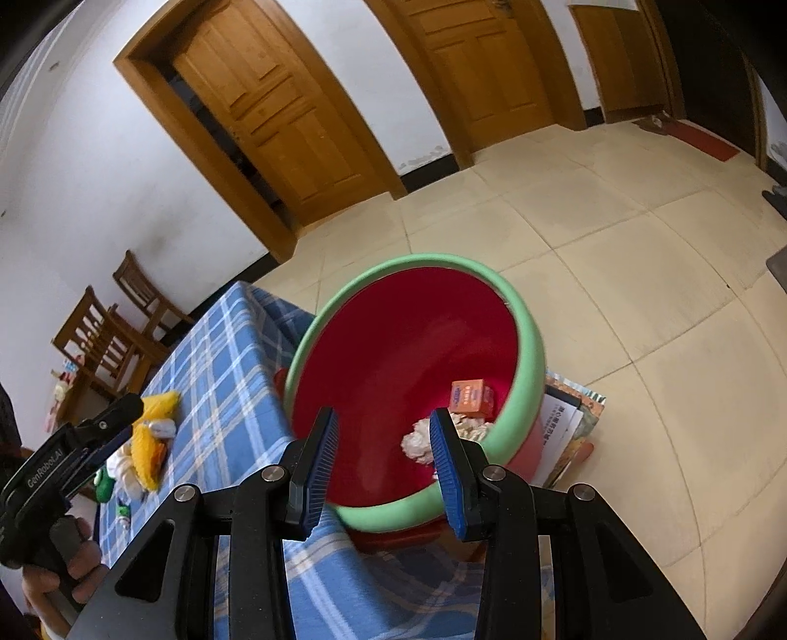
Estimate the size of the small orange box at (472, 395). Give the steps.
Actual size ~ 5.1 cm
Endpoints: (470, 416), (475, 379)
Size in pixels = sqrt((475 - 470)**2 + (416 - 379)**2) = 37 px
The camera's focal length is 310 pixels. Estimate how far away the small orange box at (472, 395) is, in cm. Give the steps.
Distance from the camera = focal length * actual size / size in pixels = 310 * 5.1 / 37 = 42.7 cm
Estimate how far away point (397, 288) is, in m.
0.321
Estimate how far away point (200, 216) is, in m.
1.644
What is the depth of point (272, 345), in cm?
46.5
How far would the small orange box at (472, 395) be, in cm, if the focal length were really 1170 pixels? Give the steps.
Distance from the camera = focal length * actual size / size in pixels = 1170 * 5.1 / 37 = 161.3 cm
